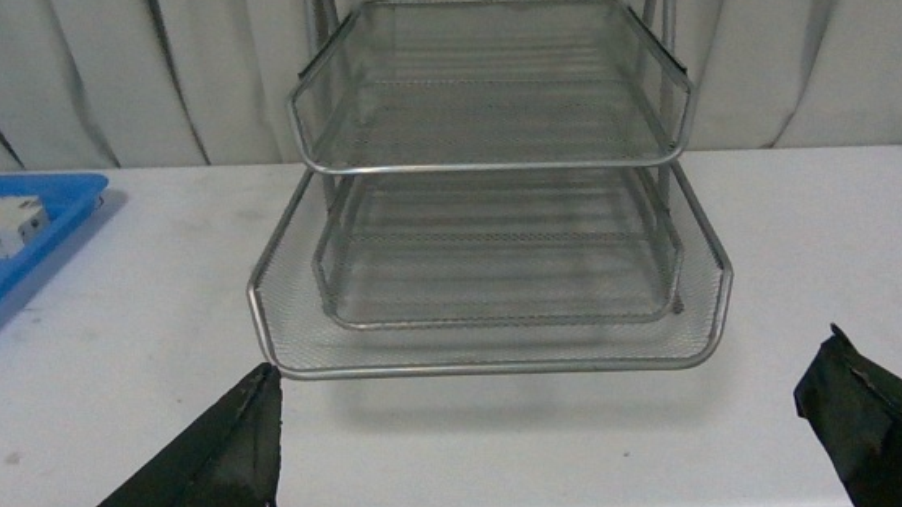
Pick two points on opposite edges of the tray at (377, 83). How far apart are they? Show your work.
Actual span: about 26.1 cm
Opposite edges: (296, 88), (686, 79)
Span in pixels = sqrt((686 - 296)^2 + (88 - 79)^2) = 390 px
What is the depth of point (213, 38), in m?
0.671
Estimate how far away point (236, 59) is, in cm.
68.9
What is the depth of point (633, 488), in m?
0.390
